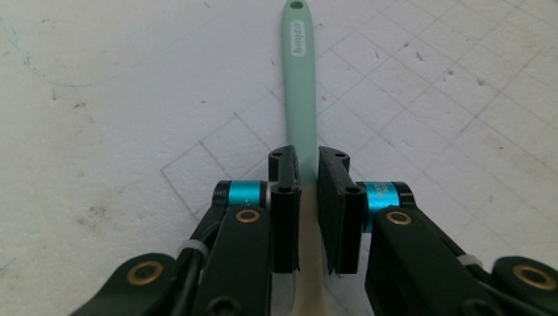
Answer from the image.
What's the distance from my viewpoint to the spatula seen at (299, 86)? 125 millimetres.
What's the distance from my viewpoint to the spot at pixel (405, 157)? 118 millimetres.
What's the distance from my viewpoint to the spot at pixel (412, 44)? 144 millimetres.
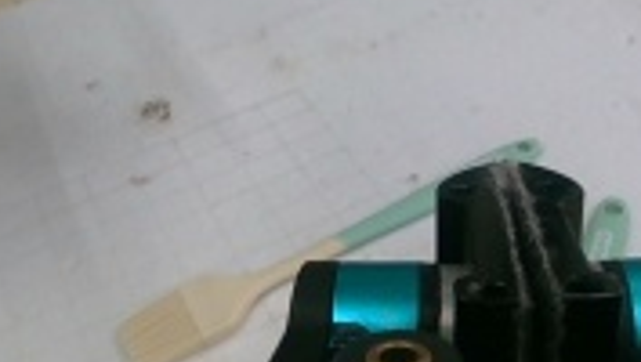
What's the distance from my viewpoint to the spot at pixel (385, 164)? 379 millimetres.
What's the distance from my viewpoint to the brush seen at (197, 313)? 326 millimetres.
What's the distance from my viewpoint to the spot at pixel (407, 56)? 442 millimetres.
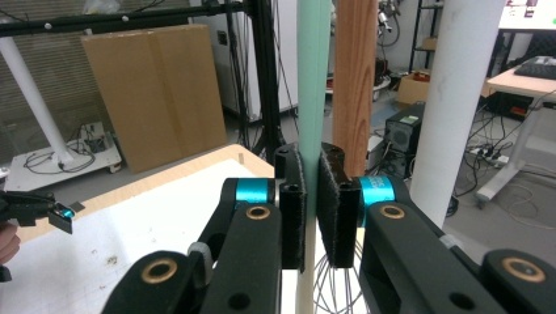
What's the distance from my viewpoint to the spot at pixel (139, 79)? 1767 millimetres.
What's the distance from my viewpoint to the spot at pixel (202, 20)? 2272 millimetres.
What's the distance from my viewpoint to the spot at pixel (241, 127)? 1547 millimetres.
